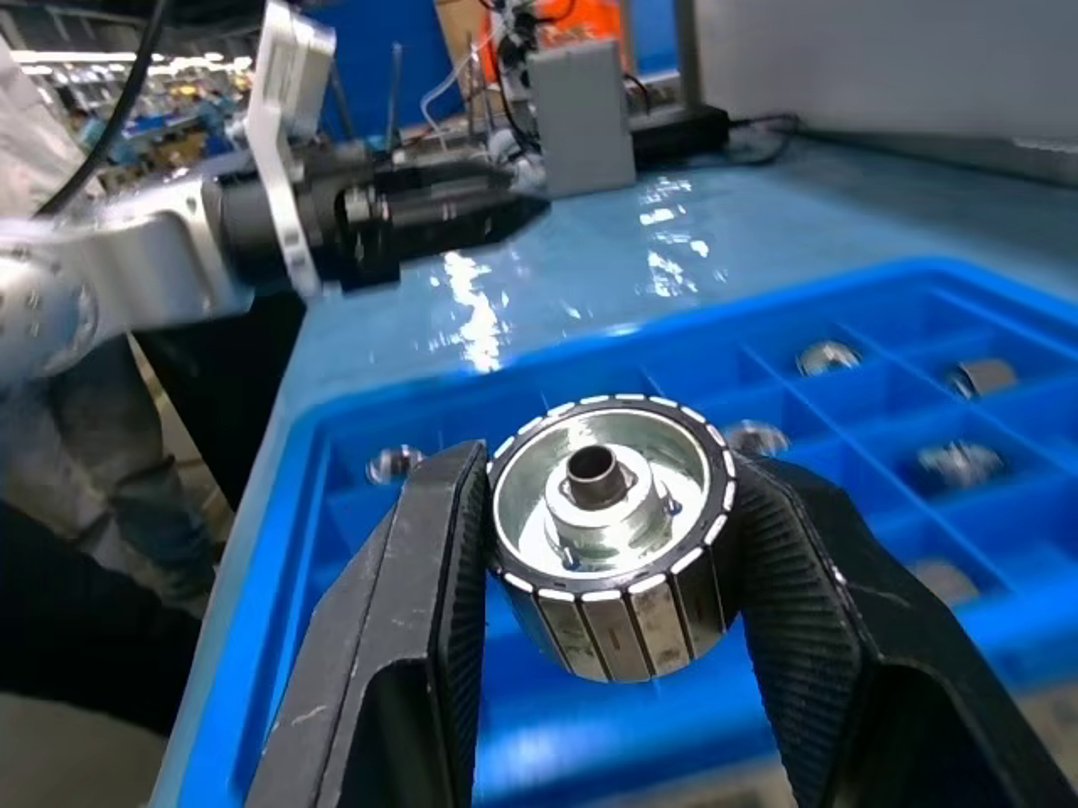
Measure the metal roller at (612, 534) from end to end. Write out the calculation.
Actual size ~ 4.0 cm
Opposite edges: (612, 396), (612, 680)
Size in pixels = 680 - 396 = 284 px
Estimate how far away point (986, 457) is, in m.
0.232
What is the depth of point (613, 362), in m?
0.313
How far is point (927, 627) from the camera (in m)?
0.061
